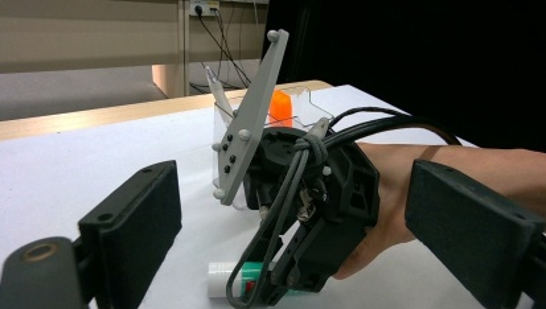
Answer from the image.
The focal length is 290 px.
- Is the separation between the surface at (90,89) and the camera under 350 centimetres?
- yep
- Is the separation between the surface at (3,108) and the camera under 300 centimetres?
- yep
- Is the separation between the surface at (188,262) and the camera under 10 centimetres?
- nope
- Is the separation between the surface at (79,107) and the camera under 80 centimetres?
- nope
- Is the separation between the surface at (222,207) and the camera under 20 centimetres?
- nope
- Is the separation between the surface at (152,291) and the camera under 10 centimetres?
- nope
